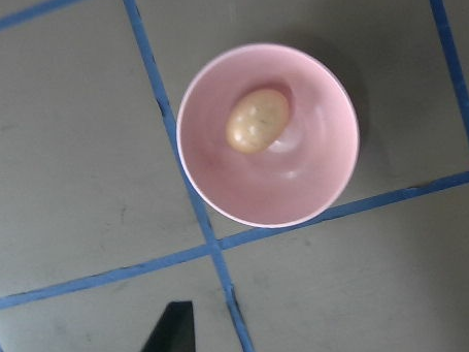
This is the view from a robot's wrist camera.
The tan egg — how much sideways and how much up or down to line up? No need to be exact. 0.04 metres to the left and 0.05 metres up
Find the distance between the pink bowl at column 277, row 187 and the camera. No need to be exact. 0.39 metres
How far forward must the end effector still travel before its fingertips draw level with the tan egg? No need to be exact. 0.23 metres
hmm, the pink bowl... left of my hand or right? left
